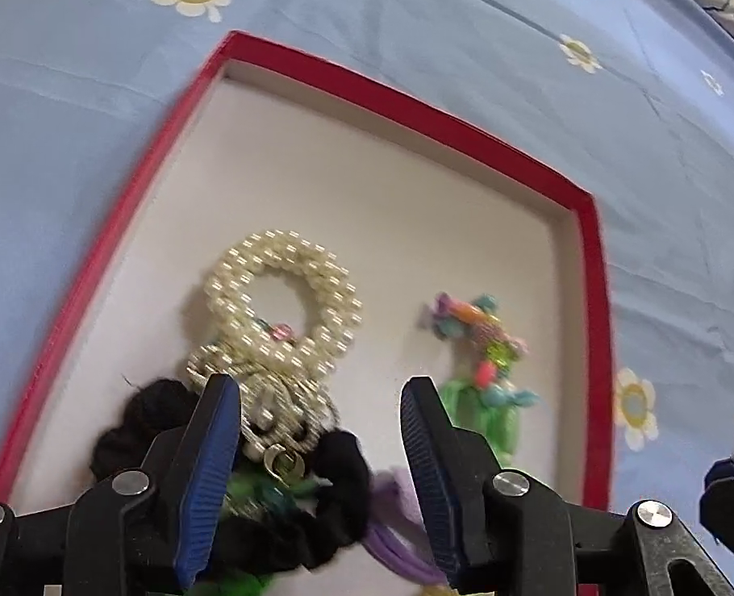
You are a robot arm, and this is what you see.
Question: How far does the spot at pixel [274, 35] lie from the point of view of this shot? Tell me briefly.
Answer: I'd estimate 244 millimeters.

Question: The spot at pixel [297, 191] — depth? Tell me briefly.
Answer: 212 millimeters.

Question: What is the direct line distance between the spot at pixel [10, 248] and the spot at pixel [274, 35]? Tell me briefly.
Answer: I'd say 179 millimeters.

